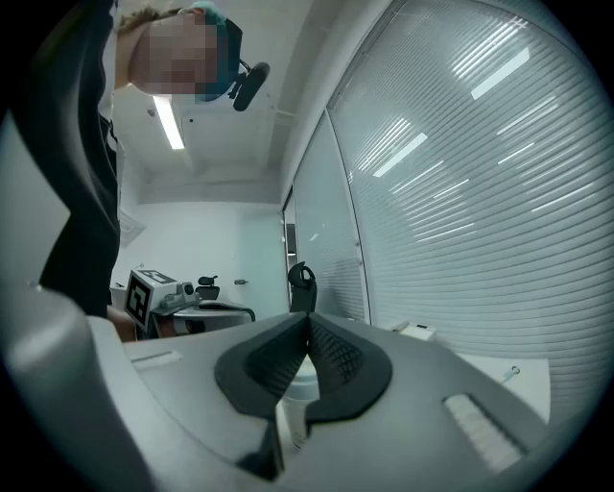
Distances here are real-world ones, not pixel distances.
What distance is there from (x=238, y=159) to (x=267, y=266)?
7.464 feet

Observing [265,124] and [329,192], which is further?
[265,124]

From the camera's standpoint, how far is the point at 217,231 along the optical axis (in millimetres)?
2331

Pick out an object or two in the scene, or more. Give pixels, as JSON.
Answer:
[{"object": "bottle", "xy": [299, 384]}]

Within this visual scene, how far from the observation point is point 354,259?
76.6cm

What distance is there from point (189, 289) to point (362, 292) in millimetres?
694

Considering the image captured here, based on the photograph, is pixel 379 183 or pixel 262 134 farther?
pixel 262 134

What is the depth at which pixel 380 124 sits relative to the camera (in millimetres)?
528

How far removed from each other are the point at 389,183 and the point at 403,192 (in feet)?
0.289

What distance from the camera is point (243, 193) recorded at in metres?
2.646

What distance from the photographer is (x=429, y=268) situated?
39.5 cm

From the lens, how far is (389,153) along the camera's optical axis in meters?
0.518

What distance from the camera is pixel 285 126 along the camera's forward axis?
2043 mm

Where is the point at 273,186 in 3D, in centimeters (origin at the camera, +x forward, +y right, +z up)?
(289.4, -76.0, 122.7)

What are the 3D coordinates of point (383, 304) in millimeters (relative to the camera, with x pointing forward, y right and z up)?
(579, 326, -263)

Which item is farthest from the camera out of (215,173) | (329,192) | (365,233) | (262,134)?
(215,173)

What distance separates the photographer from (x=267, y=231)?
103.07 inches

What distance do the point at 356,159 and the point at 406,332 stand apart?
0.840 metres
